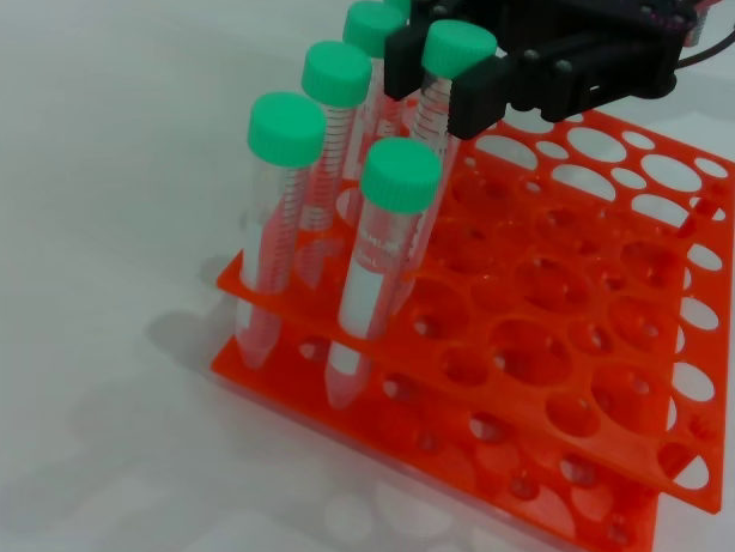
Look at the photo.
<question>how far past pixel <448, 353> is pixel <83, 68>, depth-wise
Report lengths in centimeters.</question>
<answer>14.8 cm</answer>
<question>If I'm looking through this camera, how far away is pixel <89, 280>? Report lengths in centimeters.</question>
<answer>28.1 cm</answer>
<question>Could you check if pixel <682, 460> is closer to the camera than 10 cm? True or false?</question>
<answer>False</answer>
